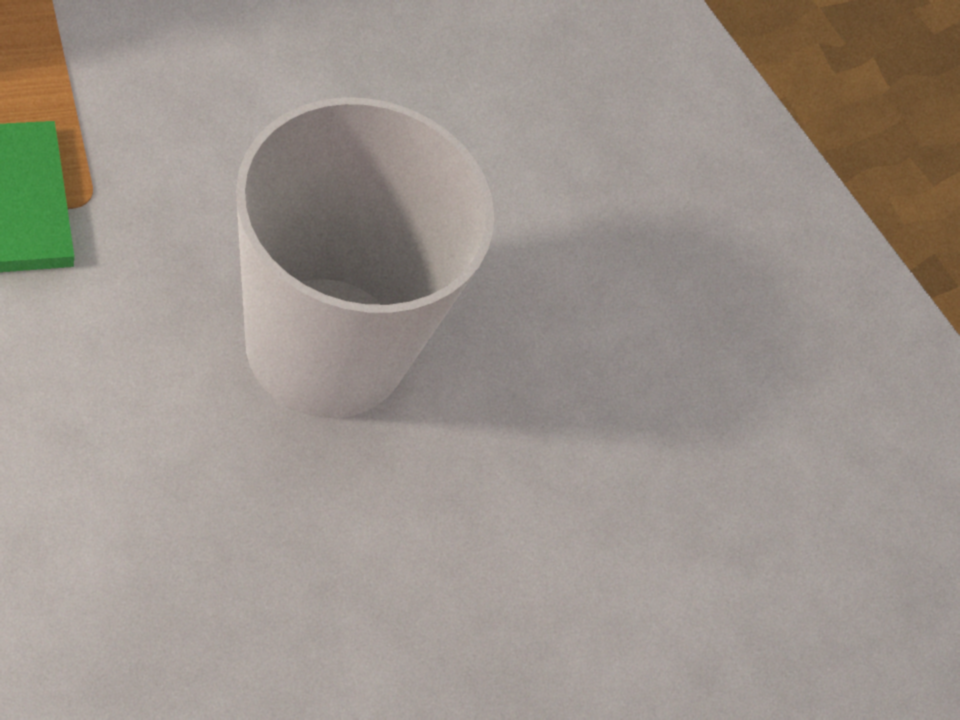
Question: How far off is the cup at column 355, row 240 from whoever took this picture (inches)? Round it. Tell me briefly.
Answer: About 29in.

Question: How far away does the spot at column 409, row 235 sit from the point where this was shot (inches)? Round it. Tell me briefly.
Answer: Somewhere near 28in.

Question: Measure how far the cup at column 355, row 240 and the spot at column 409, row 235 are from each other. Give it in inches. Round it. Tell me briefly.
Answer: Looks like 1in.

Question: Estimate how far from the lens the spot at column 90, row 293 is. Give it in inches. Round it. Tell me briefly.
Answer: Maybe 29in.

Question: I want to know how far the spot at column 346, row 668 is from the camera. Give it in inches. Round it. Tell me briefly.
Answer: The camera is 26in from the spot at column 346, row 668.

Question: What is the direct line distance between the spot at column 346, row 668 and the spot at column 90, row 293 (inches)? Round it. Tell me briefly.
Answer: Around 7in.

Question: How far is the spot at column 309, row 255 to the spot at column 750, row 314 (inches)? Round it. Tell me briefly.
Answer: About 7in.

